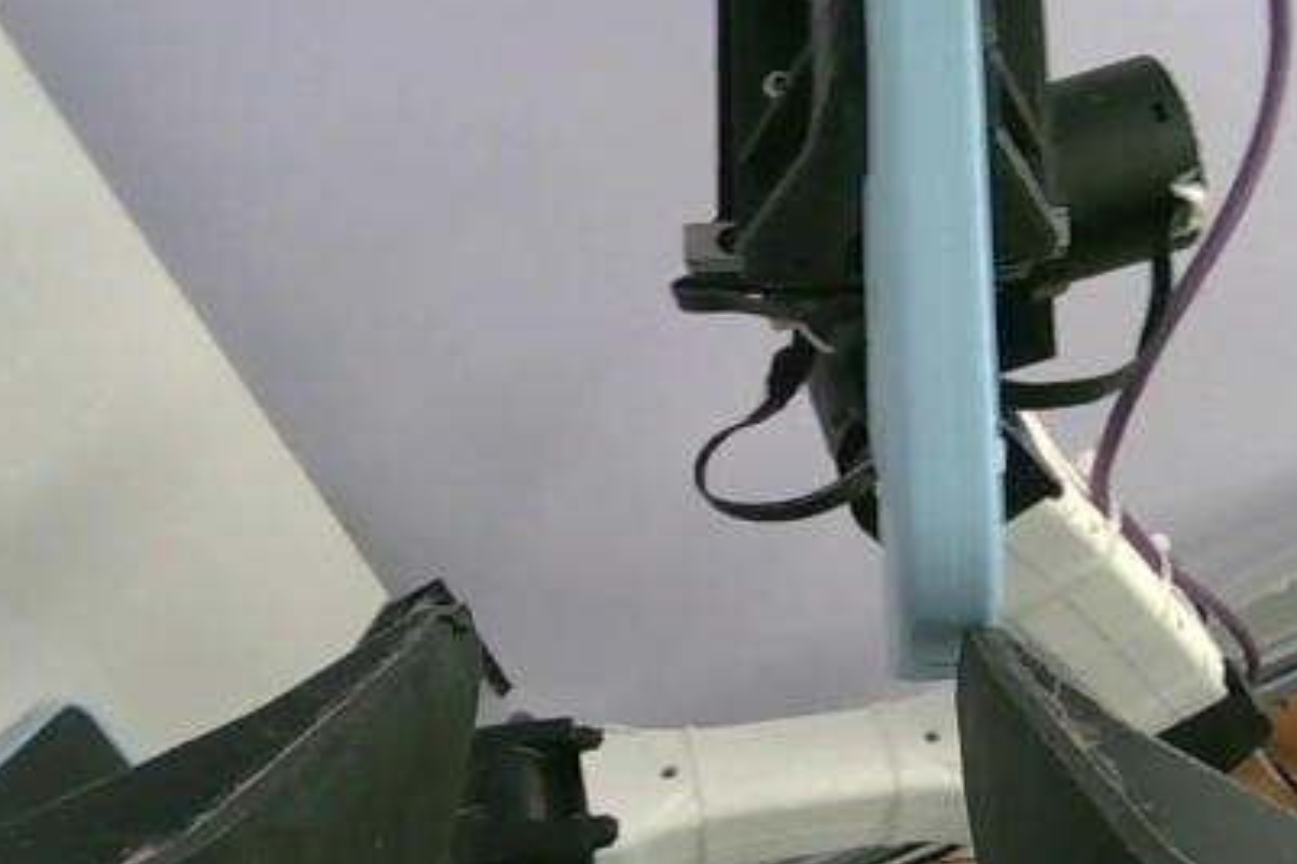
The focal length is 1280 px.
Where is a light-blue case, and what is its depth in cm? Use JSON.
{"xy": [936, 438], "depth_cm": 15.1}
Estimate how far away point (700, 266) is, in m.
0.278
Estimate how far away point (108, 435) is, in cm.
60.9
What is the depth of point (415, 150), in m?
0.759
